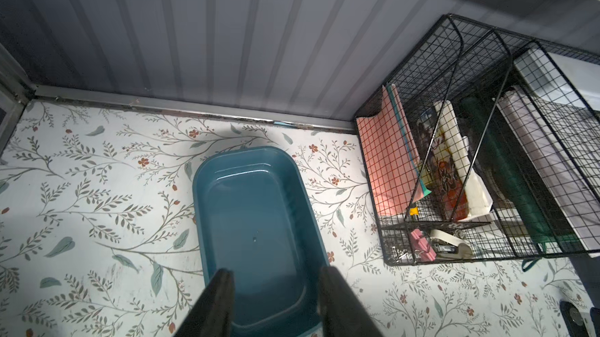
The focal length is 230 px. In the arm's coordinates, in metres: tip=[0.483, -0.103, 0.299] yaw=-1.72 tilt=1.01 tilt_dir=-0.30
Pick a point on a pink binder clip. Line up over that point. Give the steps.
Pink binder clip: pixel (420, 243)
Where the gripper would land: (228, 287)
Error right in the image ≈ 0.326 m
Error up in the image ≈ 0.062 m
Image right, in the arm's axes = (cos(yaw), sin(yaw)) = (cos(-1.72), sin(-1.72)) = (-0.149, -0.989)
Image up, in the arm's axes = (-sin(yaw), cos(yaw)) = (0.989, -0.149)
Move = error right × image right + error up × image up = 0.326 × (-0.149, -0.989) + 0.062 × (0.989, -0.149) = (0.013, -0.332) m
Goal = tip + move = (0.483, -0.103) + (0.013, -0.332) = (0.496, -0.435) m
Distance to move = √(0.013² + (-0.332)²) = 0.332 m
Lined up to begin with (within 0.02 m)? 0.332 ≥ 0.02, so no
